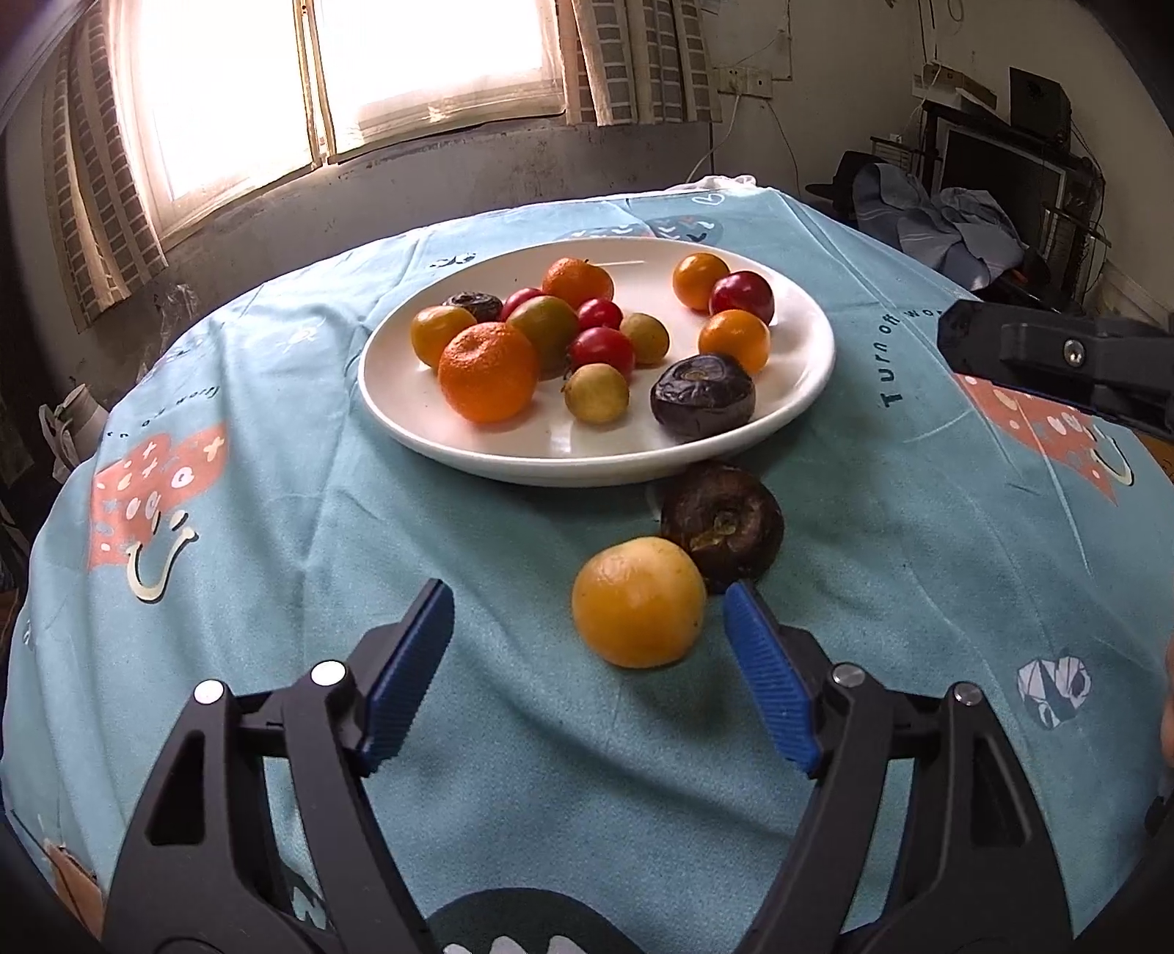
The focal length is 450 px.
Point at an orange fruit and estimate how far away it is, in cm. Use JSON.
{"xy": [639, 602], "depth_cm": 11.4}
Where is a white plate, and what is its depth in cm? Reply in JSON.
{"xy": [588, 470], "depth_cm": 14.4}
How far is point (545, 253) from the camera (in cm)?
31.8
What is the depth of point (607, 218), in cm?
42.4
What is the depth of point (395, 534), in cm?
16.9
